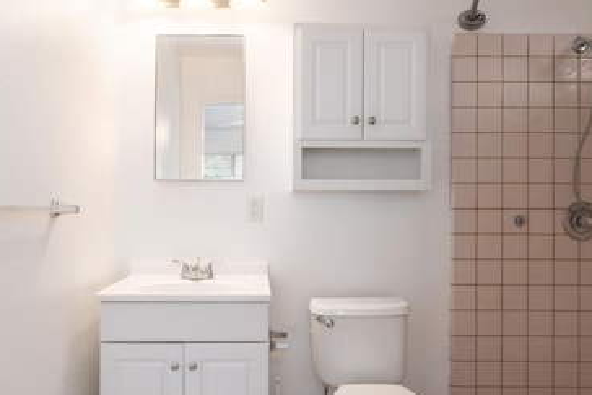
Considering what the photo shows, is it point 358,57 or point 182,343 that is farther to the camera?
point 358,57

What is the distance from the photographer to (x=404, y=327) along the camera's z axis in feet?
6.62

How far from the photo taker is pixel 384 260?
223 cm

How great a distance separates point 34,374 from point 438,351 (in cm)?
168

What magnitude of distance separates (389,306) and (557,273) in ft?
2.68

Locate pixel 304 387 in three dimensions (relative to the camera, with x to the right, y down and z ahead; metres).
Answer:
(0.04, 0.88, 2.19)

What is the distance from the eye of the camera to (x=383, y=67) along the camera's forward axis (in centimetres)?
211

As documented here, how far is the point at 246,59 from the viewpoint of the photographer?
2220 mm

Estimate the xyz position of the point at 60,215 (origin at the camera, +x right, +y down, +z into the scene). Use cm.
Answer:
(-81, 6, 159)

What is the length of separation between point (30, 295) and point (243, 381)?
2.58 feet

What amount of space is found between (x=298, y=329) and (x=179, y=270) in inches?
24.0

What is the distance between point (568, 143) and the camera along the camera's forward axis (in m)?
2.22

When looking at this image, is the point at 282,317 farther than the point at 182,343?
Yes

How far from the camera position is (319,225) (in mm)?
2223

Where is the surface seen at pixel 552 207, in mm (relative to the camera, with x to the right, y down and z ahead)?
(1149, 49, 2225)

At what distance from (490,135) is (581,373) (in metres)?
1.14

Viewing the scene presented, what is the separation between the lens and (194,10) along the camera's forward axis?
7.24 ft

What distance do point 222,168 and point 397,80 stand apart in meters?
0.87

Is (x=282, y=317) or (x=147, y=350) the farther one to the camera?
(x=282, y=317)

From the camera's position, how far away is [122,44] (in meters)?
2.20

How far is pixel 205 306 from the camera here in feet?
5.66
